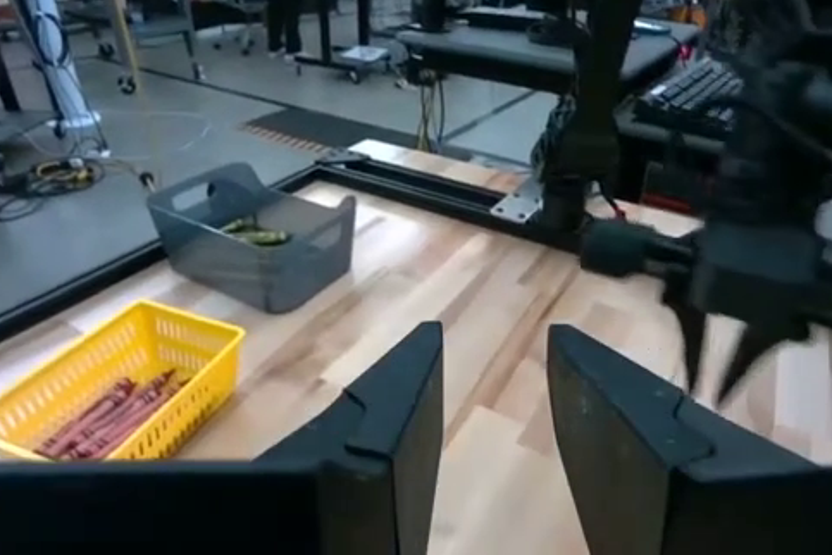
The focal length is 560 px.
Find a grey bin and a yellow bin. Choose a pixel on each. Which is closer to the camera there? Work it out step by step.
Grey bin: at (267, 276), depth ≈ 52.8 cm
Yellow bin: at (157, 338), depth ≈ 47.6 cm
Comparison: 47.6 < 52.8
Answer: yellow bin
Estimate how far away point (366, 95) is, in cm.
404.6
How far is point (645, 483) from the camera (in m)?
0.07
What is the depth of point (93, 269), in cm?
58.0
